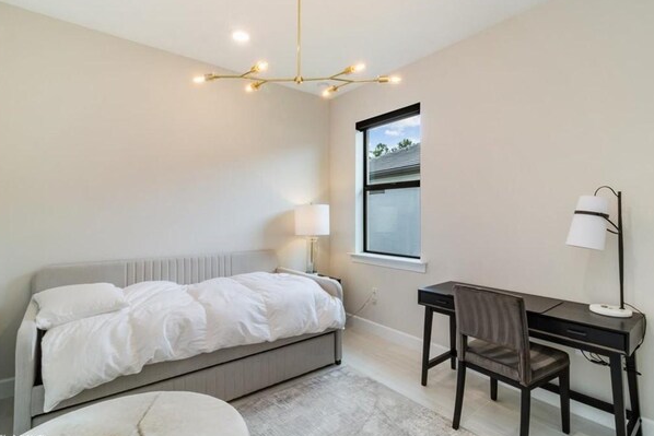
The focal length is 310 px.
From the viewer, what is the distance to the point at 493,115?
8.39 feet

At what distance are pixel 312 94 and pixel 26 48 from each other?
2689 millimetres

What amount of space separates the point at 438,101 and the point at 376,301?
2.15 meters

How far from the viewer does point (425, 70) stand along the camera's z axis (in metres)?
3.04

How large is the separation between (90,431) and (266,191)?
2730 mm

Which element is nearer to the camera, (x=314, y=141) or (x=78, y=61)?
(x=78, y=61)

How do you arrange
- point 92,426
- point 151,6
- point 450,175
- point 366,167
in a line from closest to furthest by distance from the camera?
point 92,426
point 151,6
point 450,175
point 366,167

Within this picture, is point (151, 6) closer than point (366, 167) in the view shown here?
Yes

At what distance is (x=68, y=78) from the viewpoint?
8.15 ft

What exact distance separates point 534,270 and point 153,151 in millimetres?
3335

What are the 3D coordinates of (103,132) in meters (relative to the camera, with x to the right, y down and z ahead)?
(-1.91, -0.72, 2.63)

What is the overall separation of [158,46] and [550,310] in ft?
12.3

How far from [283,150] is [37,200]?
232 centimetres

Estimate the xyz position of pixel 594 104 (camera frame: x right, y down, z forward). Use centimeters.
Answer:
(173, -73, 207)

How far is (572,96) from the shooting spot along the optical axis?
2.16 metres

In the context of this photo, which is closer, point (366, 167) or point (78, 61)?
point (78, 61)

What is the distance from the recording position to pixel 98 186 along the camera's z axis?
2.62m

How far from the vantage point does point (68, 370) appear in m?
1.58

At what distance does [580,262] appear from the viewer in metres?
2.13

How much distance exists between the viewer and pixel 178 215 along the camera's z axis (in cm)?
303

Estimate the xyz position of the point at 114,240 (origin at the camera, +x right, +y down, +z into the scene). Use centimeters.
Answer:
(-185, 20, 268)

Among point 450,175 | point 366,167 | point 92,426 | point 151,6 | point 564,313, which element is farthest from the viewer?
point 366,167

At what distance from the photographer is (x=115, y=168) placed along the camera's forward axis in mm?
2690
